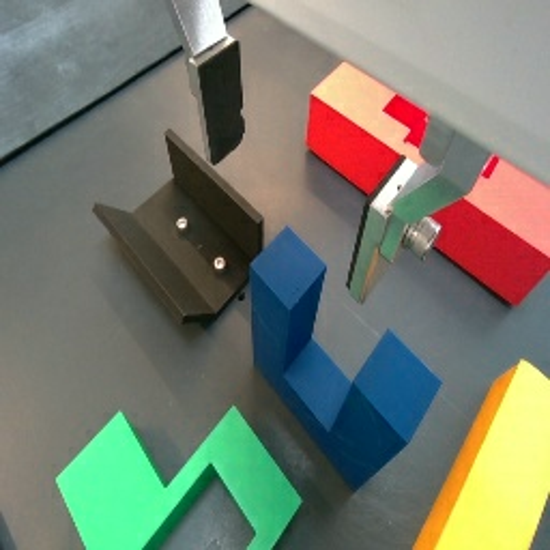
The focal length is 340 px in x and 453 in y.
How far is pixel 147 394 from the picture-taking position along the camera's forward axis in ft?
0.823

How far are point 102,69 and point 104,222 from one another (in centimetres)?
20.6

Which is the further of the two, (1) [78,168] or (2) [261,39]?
(2) [261,39]

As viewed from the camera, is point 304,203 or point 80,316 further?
point 304,203

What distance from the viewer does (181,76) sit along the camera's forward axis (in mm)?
425

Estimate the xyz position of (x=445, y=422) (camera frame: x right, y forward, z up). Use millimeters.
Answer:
(131, 245, -82)

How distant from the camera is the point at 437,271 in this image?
0.303 metres

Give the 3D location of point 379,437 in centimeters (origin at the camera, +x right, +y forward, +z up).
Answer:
(5.3, 16.0, -5.8)

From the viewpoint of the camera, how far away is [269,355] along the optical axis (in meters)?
0.225

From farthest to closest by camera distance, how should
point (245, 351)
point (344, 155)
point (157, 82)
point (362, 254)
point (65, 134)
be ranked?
point (157, 82)
point (65, 134)
point (344, 155)
point (245, 351)
point (362, 254)

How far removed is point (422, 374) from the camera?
0.156 metres

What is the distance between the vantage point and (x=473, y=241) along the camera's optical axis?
0.920ft

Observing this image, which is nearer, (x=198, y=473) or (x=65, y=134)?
(x=198, y=473)

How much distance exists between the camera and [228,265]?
0.294 meters

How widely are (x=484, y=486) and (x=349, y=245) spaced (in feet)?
0.567

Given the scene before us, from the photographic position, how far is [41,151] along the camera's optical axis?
36.3cm

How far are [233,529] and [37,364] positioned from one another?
178 millimetres

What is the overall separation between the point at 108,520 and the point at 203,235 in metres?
0.181

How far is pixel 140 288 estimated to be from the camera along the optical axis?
290 millimetres

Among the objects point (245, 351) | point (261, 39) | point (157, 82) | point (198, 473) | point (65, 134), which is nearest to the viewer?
point (198, 473)

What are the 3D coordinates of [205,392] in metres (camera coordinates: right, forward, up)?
(-0.048, 0.252, -0.066)

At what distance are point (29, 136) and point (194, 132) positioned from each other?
179 mm

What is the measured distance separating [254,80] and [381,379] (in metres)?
0.354
